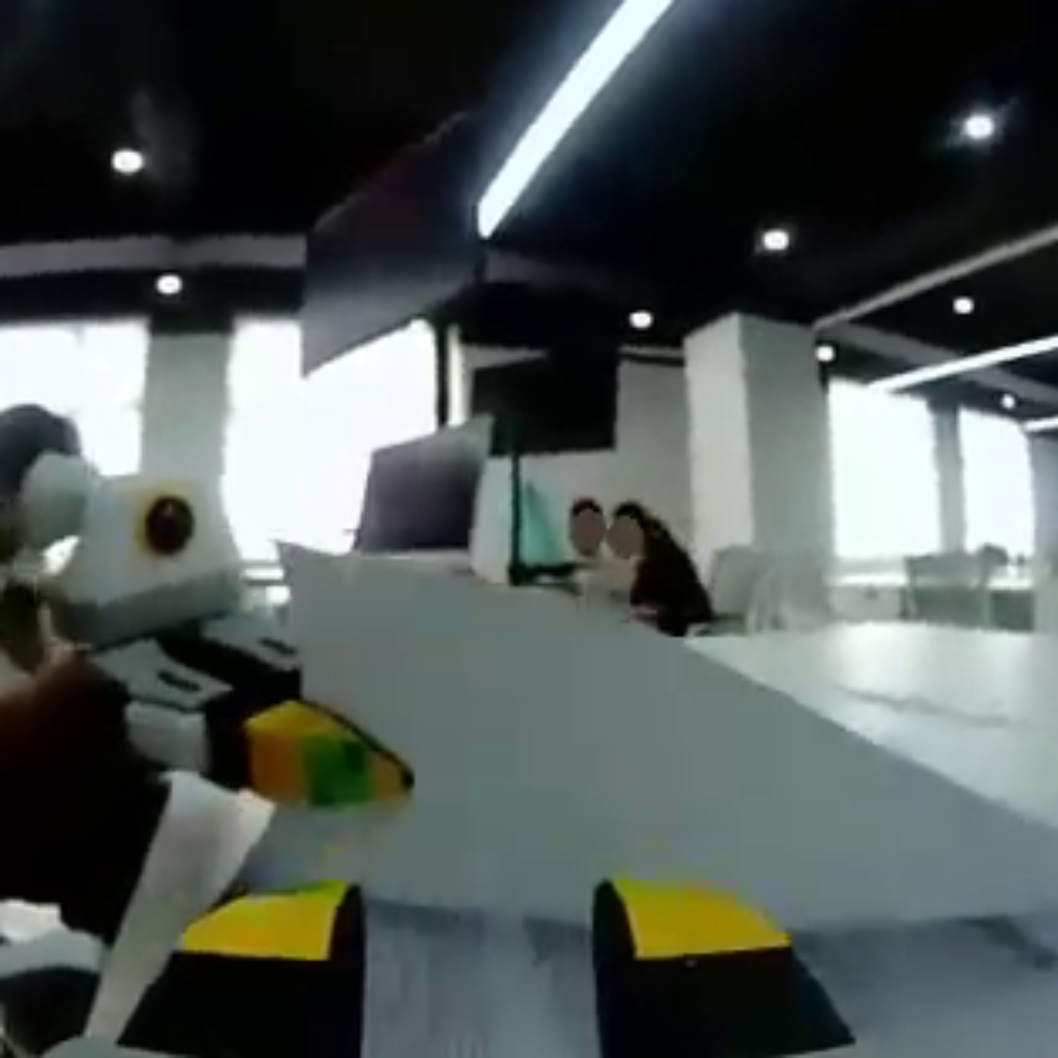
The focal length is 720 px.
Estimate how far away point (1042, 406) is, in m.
5.010
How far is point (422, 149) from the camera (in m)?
1.147
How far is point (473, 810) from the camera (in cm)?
19.2
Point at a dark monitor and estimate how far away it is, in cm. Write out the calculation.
Location: (554, 402)
Endpoints: (544, 358), (544, 453)
Size in the image = 453 - 358 = 95 px
Real size ≈ 31.9 cm
Depth = focal length · real size / size in the image = 720 · 31.9 / 95 = 241.8 cm
